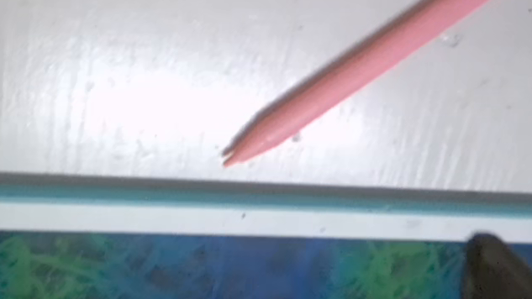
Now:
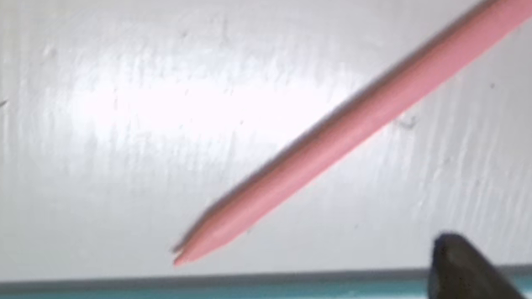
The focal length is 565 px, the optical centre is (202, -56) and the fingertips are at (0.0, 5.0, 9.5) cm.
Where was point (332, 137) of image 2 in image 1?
[383, 46]
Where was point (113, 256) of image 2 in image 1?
[166, 153]
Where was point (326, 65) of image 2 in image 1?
out of view
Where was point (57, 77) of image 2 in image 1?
out of view
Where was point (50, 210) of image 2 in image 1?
[111, 100]
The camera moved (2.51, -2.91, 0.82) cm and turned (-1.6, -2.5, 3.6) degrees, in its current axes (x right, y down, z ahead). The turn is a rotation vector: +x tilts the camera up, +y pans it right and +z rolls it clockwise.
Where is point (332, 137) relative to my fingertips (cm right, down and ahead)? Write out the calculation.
Same point in image 1: (383, 46)
Lens distortion: small
Corrected for the turn = (383, 46) rotated by (1.6, 2.5, -3.6) degrees = (415, 19)
Disparity in y = 19 − 137 = -118 px
Pixels from centre = 19 − (-56) = 75 px
Depth = (focal length × move down − pixels from centre × move ahead) / disparity = (565 × (-2.91) − 75 × 0.82) / (-118) = (-1644.15 − 61.5) / (-118) = -1705.65 / (-118) = 14.5 cm
Right of the camera ≈ 3.3 cm
Down from the camera ≈ 4.6 cm
Offset = (right, down, depth) − fingertips = (3.3, 4.6, 14.5) − (0.0, 5.0, 9.5) = (3.3, -0.4, 5.0) cm
Would the fingertips close on that exact spot? no
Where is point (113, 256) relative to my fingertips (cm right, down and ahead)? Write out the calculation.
Same point in image 1: (166, 153)
Lens distortion: small
Corrected for the turn = (166, 153) rotated by (1.6, 2.5, -3.6) degrees = (203, 136)
Disparity in y = 136 − 256 = -120 px
Pixels from centre = 136 − (-56) = 192 px
Depth = (focal length × move down − pixels from centre × move ahead) / disparity = (565 × (-2.91) − 192 × 0.82) / (-120) = (-1644.15 − 157.44) / (-120) = -1801.59 / (-120) = 15.0 cm
Right of the camera ≈ -2.4 cm
Down from the camera ≈ 7.8 cm
Offset = (right, down, depth) − fingertips = (-2.4, 7.8, 15.0) − (0.0, 5.0, 9.5) = (-2.4, 2.8, 5.5) cm
Would the fingertips close on that exact spot? no
